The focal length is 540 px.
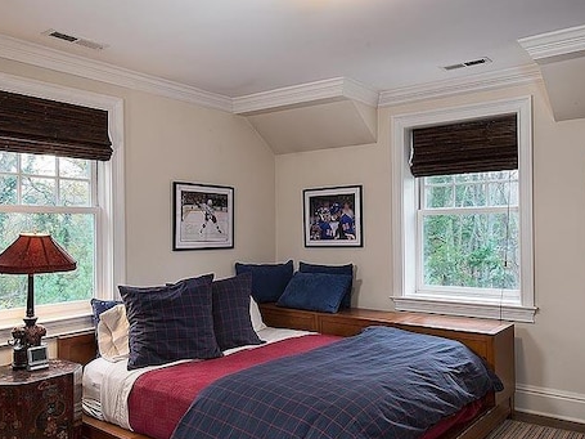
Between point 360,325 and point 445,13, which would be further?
point 360,325

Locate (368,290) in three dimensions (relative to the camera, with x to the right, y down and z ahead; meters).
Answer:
(0.65, 0.61, 4.63)

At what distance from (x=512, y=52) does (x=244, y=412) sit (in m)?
2.73

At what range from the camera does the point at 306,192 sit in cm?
505

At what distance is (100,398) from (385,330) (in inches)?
72.7

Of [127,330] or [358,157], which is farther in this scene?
[358,157]

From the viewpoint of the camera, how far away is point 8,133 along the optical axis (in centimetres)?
342

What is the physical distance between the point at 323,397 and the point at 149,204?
2306 millimetres

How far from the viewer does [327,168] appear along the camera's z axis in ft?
16.2

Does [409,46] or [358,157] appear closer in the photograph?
[409,46]

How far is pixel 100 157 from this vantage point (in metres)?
3.89

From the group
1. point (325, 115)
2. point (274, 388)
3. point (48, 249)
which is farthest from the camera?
point (325, 115)

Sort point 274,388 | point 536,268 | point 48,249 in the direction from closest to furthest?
point 274,388, point 48,249, point 536,268

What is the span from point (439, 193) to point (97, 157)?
8.59 feet

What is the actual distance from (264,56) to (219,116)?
1218 mm

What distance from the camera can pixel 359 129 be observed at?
4.53m

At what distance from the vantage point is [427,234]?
4477 millimetres

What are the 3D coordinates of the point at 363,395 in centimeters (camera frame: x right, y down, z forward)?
(32, 81, 246)

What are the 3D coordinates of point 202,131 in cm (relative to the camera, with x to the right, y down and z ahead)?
(-74, -72, 458)

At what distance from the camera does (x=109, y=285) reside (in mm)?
3950

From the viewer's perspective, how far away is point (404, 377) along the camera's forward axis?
8.95 ft

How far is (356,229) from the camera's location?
4.70m

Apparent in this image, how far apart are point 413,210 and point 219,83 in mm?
1867
